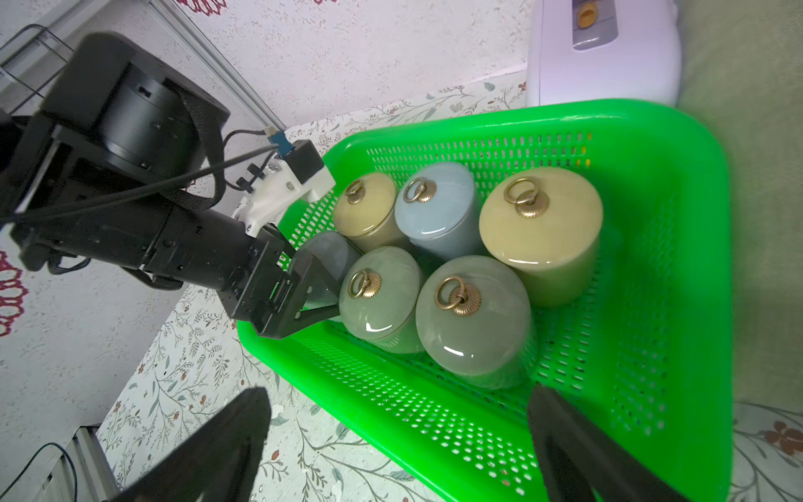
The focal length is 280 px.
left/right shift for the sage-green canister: left: 2 cm
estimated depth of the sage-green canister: 23 cm
